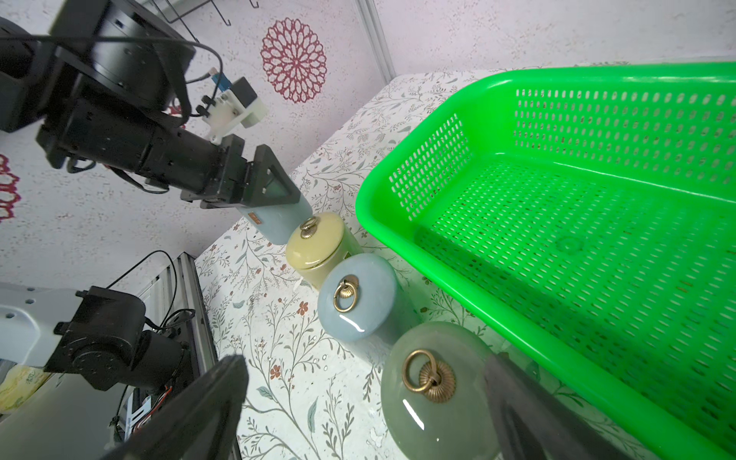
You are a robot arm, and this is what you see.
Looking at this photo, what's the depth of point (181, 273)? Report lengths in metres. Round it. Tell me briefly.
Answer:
About 0.57 m.
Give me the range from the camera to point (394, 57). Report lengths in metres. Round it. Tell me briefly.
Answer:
Around 0.76 m.
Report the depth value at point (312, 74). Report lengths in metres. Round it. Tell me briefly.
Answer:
0.68 m.
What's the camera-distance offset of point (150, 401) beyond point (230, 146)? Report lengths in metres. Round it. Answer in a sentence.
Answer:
Depth difference is 0.11 m.
